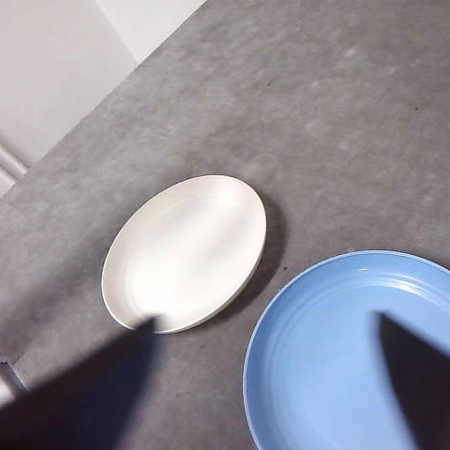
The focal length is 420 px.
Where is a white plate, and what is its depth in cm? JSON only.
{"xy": [185, 255], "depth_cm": 47.4}
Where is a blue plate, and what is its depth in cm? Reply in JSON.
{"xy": [318, 389], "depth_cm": 33.7}
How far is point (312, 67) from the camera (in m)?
0.61
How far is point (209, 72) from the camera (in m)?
0.71
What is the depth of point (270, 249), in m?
0.45
